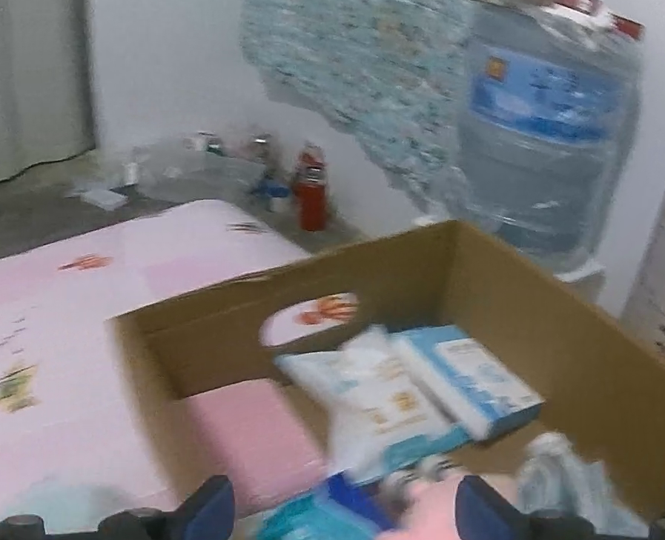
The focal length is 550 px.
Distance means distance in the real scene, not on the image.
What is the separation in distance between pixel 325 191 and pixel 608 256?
940mm

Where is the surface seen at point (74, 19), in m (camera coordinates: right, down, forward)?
(-0.989, -1.010, 1.833)

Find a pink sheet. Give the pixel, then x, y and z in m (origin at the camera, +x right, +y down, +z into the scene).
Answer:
(42, 326), at (-0.283, 0.046, 0.487)

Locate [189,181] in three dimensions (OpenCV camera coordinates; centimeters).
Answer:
(-46.9, -30.2, 177.9)

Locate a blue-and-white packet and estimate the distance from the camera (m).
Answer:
(477,381), 0.398 m

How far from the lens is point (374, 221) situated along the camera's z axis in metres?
1.54

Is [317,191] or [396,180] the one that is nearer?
[396,180]

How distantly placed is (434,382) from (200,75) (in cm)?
184.2

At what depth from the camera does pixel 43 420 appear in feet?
1.27

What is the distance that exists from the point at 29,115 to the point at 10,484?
206.3 cm

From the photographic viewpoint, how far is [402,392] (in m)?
0.38

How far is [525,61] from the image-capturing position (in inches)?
26.46

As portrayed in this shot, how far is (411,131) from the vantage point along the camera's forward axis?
1279 mm

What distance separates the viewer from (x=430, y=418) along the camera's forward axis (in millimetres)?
368

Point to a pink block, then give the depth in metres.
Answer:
[257, 438], 0.354 metres

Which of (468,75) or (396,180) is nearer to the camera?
(468,75)

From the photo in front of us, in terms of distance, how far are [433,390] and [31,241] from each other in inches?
62.00

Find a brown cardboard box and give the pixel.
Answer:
(598,326)

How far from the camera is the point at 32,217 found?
1708 millimetres

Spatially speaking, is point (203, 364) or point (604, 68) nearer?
point (203, 364)

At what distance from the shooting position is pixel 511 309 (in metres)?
0.41
